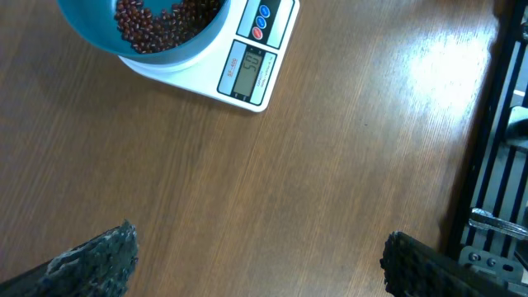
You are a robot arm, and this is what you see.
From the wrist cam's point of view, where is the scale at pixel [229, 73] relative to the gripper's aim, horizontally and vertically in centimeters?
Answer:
4.2 cm left and 1.2 cm up
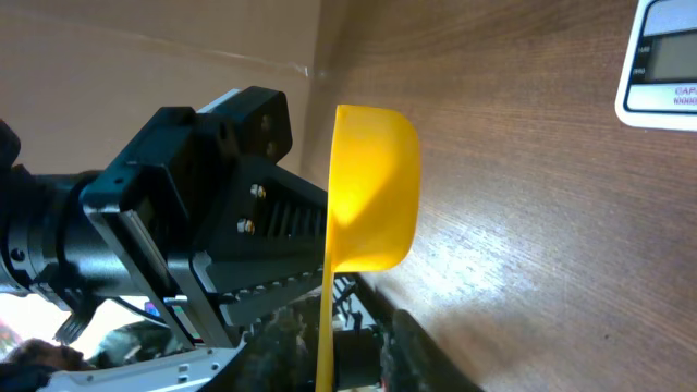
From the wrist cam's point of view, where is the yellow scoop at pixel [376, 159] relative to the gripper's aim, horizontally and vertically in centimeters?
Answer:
1.0 cm right and 3.3 cm up
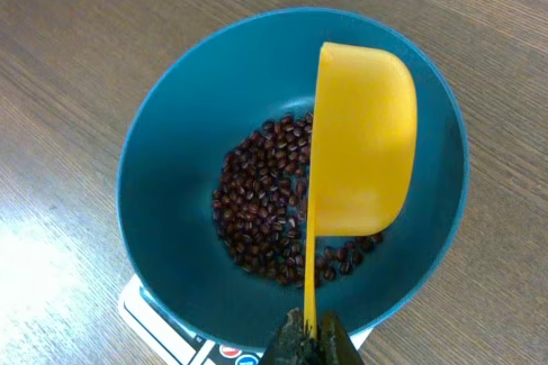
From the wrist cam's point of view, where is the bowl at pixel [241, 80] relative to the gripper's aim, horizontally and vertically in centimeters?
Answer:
4.6 cm left and 4.2 cm up
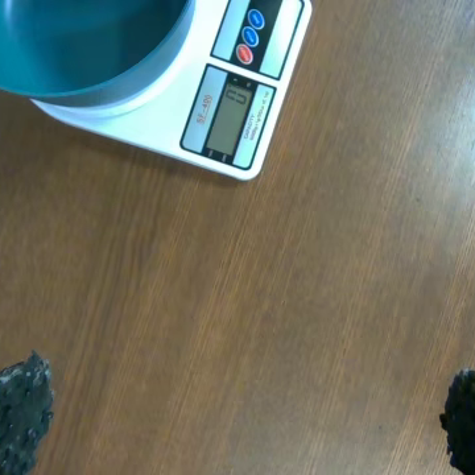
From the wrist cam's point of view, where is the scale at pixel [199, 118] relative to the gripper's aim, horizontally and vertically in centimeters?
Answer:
4.2 cm left and 1.2 cm up
